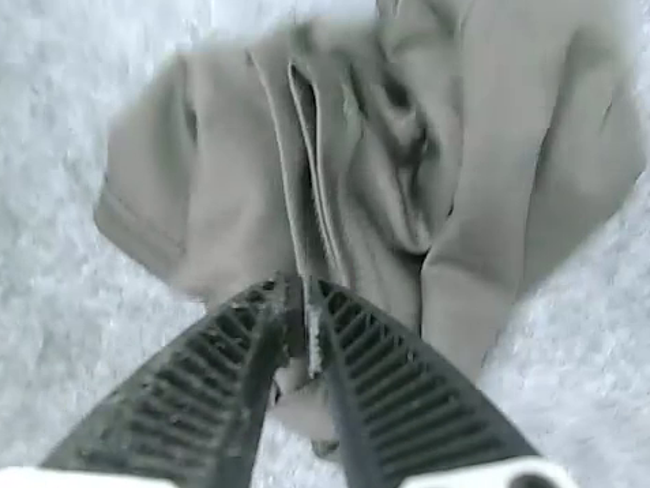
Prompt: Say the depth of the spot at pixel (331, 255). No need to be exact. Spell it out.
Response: Two hundred eight millimetres

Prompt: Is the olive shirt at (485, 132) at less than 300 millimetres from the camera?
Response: Yes

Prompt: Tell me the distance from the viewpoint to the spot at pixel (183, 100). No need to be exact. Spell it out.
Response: Two hundred eleven millimetres

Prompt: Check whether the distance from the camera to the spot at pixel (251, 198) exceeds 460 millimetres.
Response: No

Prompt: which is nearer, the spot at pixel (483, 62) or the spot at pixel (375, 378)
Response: The spot at pixel (375, 378)

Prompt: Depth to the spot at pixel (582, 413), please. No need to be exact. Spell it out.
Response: Two hundred thirty-two millimetres

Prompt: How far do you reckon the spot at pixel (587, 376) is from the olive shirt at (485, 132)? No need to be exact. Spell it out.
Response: One hundred millimetres

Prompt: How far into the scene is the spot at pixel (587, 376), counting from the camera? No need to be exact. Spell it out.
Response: Two hundred twenty-nine millimetres

